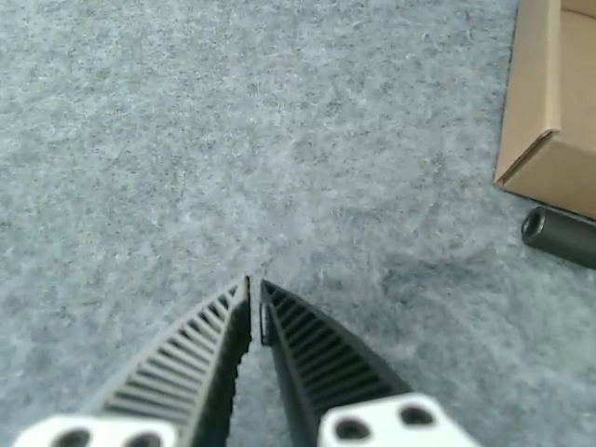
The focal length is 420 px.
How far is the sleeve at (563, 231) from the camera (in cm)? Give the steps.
Physical size ≈ 1.8 cm
Endpoints: (555, 255), (569, 216)
Apparent size = √((569 − 555)² + (255 − 216)²) = 41 px
Distance = focal length × physical size ÷ apparent size = 420 × 1.8 ÷ 41 = 18.4 cm
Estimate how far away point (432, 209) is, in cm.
20.1
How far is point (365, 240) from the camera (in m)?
0.193
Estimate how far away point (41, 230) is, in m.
0.190
